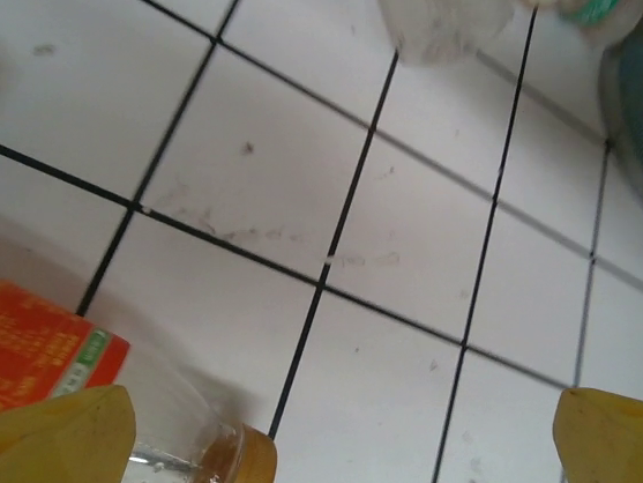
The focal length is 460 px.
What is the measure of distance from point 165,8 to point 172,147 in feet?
0.244

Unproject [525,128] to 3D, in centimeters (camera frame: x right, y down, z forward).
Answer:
(15.0, -8.2, 32.8)

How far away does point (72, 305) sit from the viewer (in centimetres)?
19.6

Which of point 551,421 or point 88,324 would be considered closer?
point 88,324

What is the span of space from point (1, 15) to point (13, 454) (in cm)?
21.3

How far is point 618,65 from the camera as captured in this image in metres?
0.357

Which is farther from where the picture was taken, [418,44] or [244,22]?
[418,44]

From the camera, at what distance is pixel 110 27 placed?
0.729 ft

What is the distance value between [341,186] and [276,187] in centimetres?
3.8

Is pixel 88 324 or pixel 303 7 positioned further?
pixel 303 7

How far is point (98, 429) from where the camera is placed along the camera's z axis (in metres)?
0.084

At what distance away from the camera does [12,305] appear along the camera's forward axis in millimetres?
145

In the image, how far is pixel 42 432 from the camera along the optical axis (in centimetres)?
7.2

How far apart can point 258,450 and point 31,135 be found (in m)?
0.164

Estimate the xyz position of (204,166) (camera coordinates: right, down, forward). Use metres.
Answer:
(-0.058, -0.037, 0.229)

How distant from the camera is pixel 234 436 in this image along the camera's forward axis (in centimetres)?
18.2

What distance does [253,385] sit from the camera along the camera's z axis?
220 mm

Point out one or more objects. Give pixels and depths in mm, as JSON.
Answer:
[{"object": "orange-capped bottle", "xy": [172, 424], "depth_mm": 203}]
